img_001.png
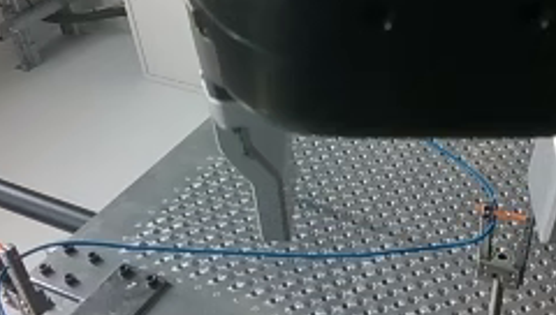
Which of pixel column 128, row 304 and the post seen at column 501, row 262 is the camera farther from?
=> Pixel column 128, row 304.
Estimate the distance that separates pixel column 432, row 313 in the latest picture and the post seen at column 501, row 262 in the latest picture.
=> About 0.144 m.
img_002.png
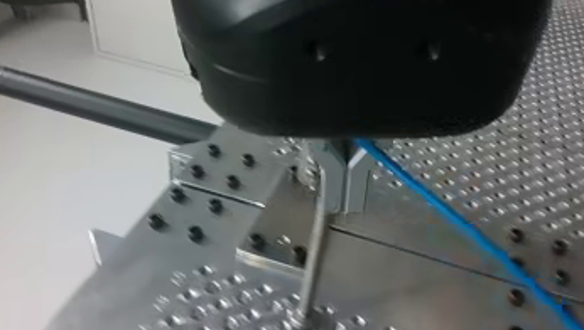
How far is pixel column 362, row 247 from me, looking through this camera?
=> About 0.358 m.
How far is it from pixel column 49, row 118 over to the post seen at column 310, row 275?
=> About 1.537 m.
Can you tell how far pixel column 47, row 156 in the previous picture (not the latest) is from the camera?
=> About 2.041 m.
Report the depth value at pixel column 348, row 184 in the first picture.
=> About 0.736 m.
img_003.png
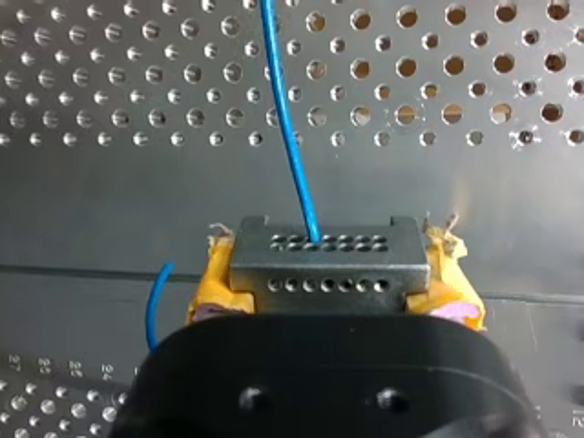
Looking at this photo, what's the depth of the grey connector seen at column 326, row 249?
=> About 0.124 m.
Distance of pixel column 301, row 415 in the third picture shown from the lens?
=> About 0.071 m.
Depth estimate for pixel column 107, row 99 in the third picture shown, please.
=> About 0.279 m.
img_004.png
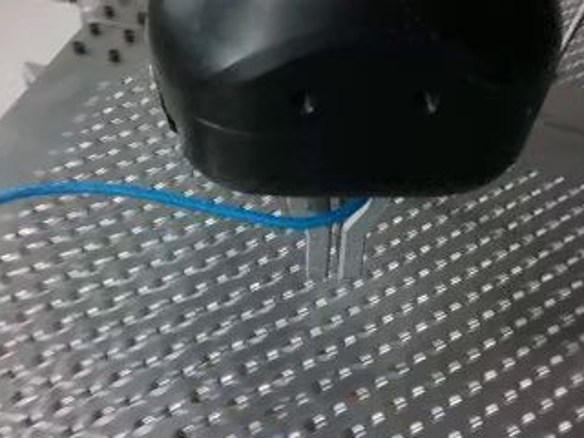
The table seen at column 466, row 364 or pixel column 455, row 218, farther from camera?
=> Pixel column 455, row 218.
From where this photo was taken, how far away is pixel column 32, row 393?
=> About 0.274 m.
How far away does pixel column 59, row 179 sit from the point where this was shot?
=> About 0.365 m.
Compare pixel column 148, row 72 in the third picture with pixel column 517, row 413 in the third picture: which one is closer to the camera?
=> Pixel column 517, row 413 in the third picture.
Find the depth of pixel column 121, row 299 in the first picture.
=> About 0.635 m.
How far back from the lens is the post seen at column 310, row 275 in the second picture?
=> About 0.280 m.
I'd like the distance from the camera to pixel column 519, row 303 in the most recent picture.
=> About 0.346 m.
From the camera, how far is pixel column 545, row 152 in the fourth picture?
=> About 0.450 m.
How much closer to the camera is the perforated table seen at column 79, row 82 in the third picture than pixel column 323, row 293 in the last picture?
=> 0.051 m.
